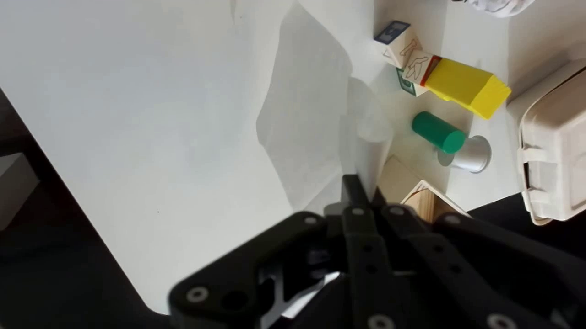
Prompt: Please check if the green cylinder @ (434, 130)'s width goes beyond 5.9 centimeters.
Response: No

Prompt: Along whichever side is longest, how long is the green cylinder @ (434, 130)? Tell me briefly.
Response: Best guess, 6.5 centimeters.

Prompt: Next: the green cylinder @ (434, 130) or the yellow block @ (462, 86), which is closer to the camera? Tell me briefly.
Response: The yellow block is the nearer one.

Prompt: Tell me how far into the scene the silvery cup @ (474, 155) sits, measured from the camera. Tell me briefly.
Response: Somewhere near 40.6 centimeters.

